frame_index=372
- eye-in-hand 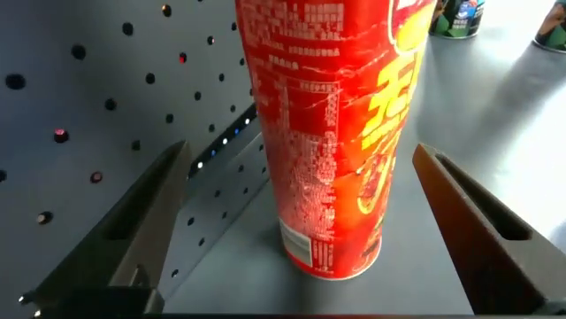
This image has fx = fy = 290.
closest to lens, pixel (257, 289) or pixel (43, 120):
Pixel (43, 120).
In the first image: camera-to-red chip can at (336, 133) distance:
100 millimeters.
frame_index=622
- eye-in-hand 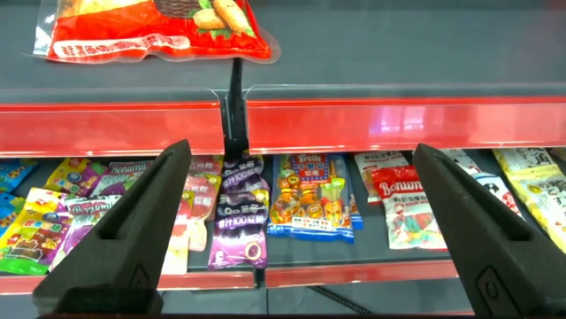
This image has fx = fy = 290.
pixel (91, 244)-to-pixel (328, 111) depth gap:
135 millimeters.
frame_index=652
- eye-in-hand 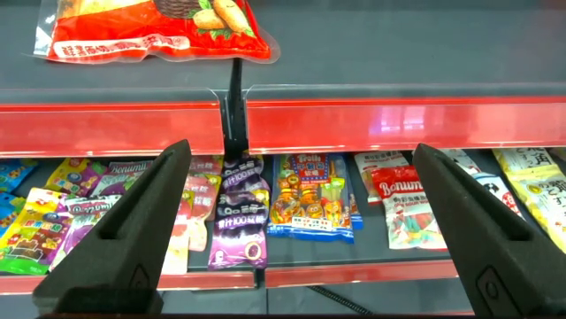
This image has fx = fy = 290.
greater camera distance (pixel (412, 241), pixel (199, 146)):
Pixel (412, 241).
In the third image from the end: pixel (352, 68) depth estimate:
84 millimeters.
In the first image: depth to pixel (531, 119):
284 millimeters.
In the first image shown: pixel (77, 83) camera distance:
116 millimeters.
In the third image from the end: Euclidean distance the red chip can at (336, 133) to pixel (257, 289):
133 millimeters.
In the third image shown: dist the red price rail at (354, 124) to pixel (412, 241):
344 millimeters.
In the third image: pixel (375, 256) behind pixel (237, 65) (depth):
229 millimeters.
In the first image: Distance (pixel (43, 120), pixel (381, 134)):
128 millimeters.
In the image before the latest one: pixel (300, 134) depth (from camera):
217 millimeters.
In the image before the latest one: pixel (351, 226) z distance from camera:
426 millimeters.
